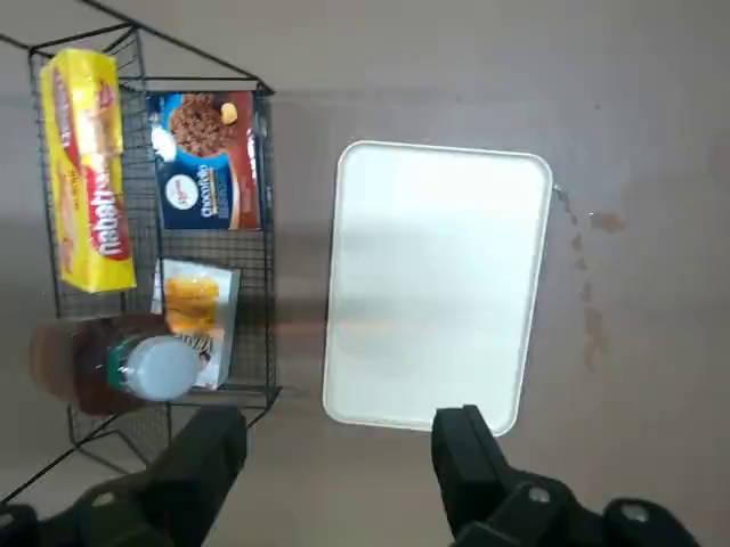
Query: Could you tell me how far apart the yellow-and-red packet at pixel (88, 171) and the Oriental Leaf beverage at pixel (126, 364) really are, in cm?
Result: 17.9 centimeters
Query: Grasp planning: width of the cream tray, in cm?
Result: 27.1 centimeters
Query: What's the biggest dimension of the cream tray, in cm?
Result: 38.6 centimeters
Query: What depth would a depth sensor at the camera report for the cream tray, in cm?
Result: 58.3 centimeters
